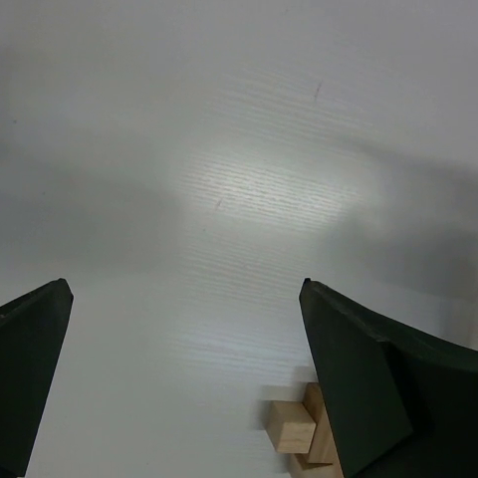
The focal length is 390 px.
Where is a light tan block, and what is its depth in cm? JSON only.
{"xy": [291, 425], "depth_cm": 31.9}
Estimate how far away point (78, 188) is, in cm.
27.5
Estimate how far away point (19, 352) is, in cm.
10.6
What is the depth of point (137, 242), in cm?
29.1
